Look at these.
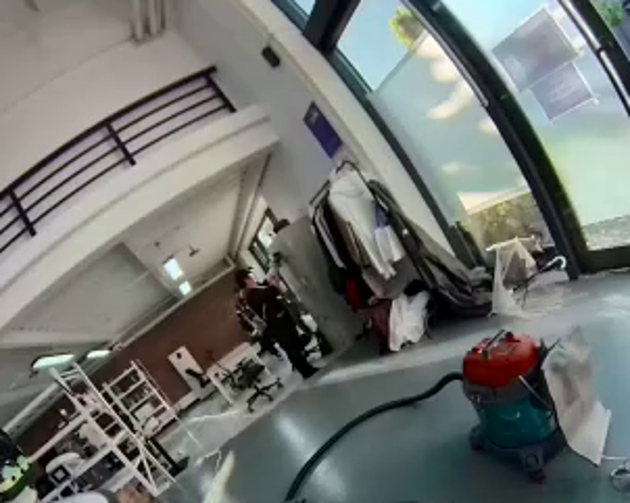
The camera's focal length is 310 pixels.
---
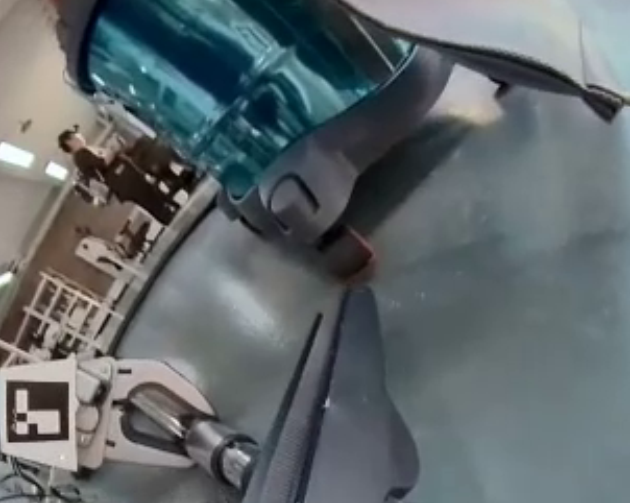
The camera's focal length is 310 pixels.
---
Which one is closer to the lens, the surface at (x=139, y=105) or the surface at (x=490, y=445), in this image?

the surface at (x=490, y=445)

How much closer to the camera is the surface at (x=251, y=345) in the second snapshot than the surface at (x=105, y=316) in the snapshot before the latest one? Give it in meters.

4.46 m

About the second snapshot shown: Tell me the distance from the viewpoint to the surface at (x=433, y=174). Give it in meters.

around 0.32 m

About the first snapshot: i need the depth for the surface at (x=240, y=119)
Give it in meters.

around 3.47 m

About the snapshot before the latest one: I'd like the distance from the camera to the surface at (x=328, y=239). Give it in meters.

around 2.88 m

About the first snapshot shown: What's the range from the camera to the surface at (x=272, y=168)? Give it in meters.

around 4.10 m

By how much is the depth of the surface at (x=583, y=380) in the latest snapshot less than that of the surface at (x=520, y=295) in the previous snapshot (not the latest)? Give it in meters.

1.82 m

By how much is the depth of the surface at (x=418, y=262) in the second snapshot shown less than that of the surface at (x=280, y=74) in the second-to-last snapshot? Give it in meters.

2.66 m

